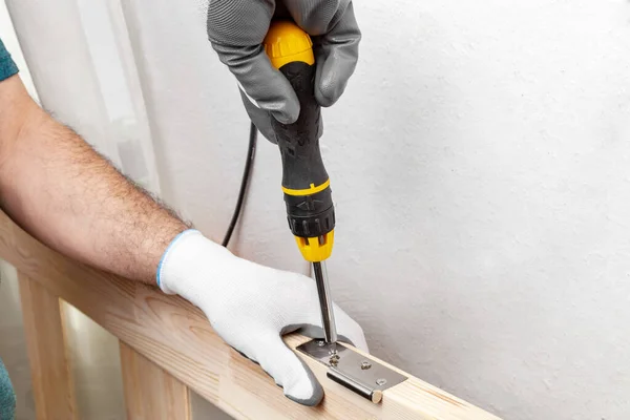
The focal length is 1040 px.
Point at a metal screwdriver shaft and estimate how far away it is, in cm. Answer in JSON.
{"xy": [326, 302], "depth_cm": 74.6}
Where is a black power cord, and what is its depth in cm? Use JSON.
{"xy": [243, 183], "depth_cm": 92.9}
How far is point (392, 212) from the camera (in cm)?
80.5
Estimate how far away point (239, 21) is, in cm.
63.3
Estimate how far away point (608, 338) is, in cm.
70.3
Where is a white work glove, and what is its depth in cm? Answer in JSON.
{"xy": [252, 308], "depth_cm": 79.6}
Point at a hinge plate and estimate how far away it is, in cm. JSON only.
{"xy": [353, 369], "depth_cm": 72.9}
